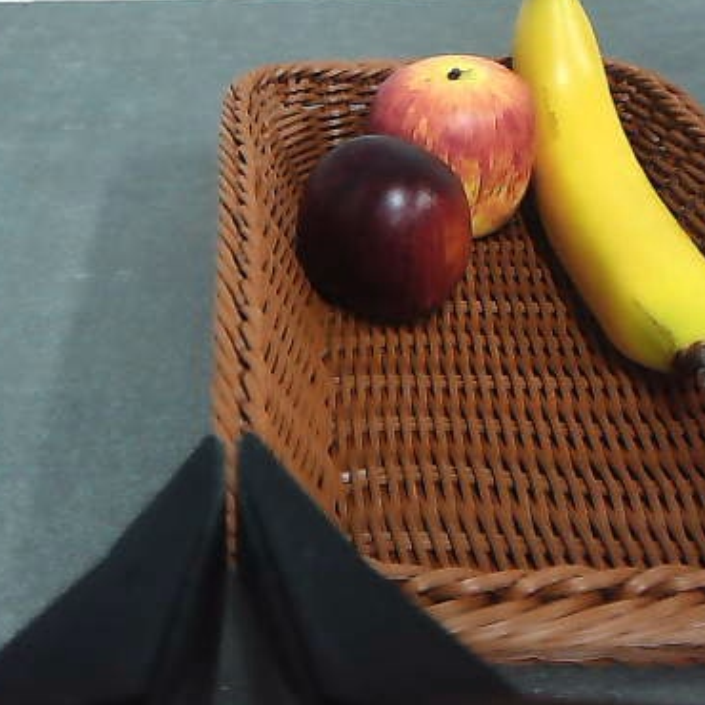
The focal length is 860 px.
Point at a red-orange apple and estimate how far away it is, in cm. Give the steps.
Position in the image: (460, 134)
Edges: (407, 63), (527, 188)
Span in the image = √((527 - 407)² + (188 - 63)²) = 173 px
Real span ≈ 7.0 cm
Depth = focal length × real span / span in the image = 860 × 7.0 / 173 = 34.8 cm
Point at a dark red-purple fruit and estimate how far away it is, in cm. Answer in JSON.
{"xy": [383, 229], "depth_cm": 29.4}
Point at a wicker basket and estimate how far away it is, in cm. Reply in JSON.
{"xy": [275, 269], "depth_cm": 28.6}
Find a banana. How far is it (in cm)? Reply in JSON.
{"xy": [610, 174], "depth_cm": 33.0}
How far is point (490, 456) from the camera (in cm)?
27.1
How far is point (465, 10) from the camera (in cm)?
66.6
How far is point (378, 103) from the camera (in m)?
0.358
